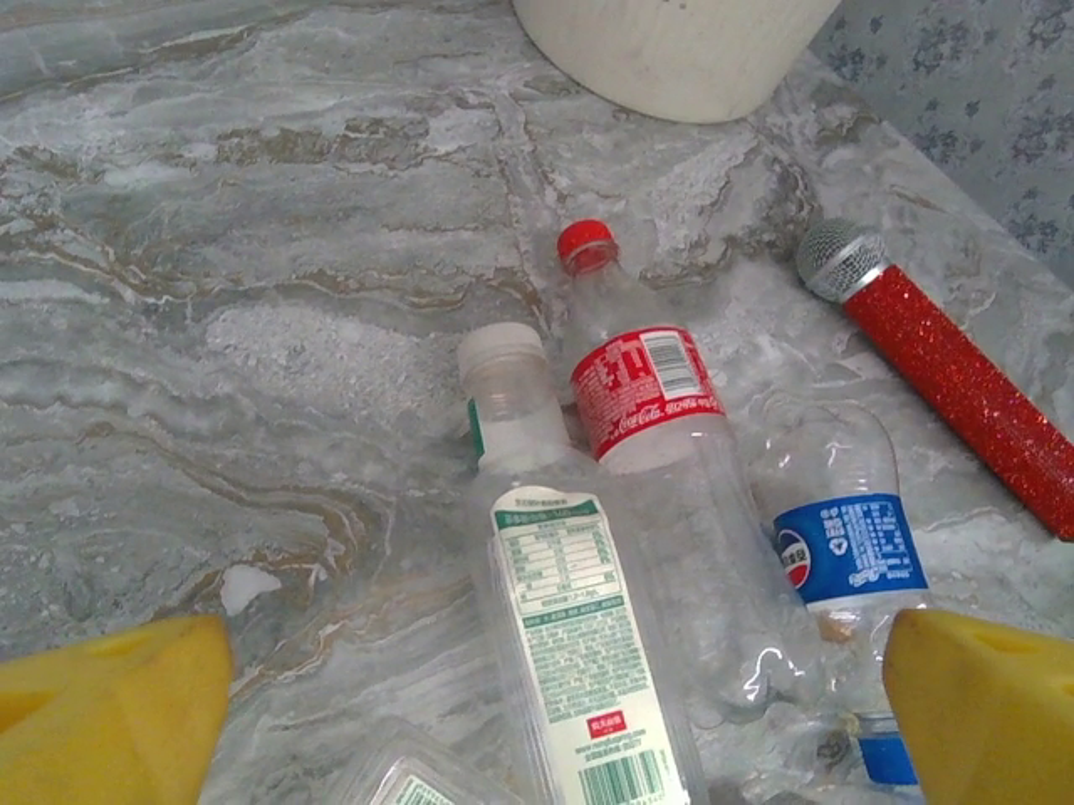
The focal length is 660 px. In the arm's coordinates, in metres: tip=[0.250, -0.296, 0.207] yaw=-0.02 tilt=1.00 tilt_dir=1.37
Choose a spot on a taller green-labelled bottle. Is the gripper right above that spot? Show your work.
Taller green-labelled bottle: at (598, 728)
Where the gripper would land: (437, 725)
Gap right in the picture: about 0.051 m
Gap up in the picture: about -0.001 m
Picture right, in the arm's axes = (cos(yaw), sin(yaw)) = (cos(-0.02), sin(-0.02)) = (1.000, -0.020)
Picture up, in the arm's axes = (-sin(yaw), cos(yaw)) = (0.020, 1.000)
Move = gap right * picture right + gap up * picture up = 0.051 * (1.000, -0.020) + (-0.001) * (0.020, 1.000) = (0.051, -0.002) m
New position = tip + move = (0.250, -0.296) + (0.051, -0.002) = (0.301, -0.298) m
Distance to move = sqrt(0.051^2 + (-0.002)^2) = 0.051 m
Lined up (within 0.02 m)? 0.051 >= 0.02, so no
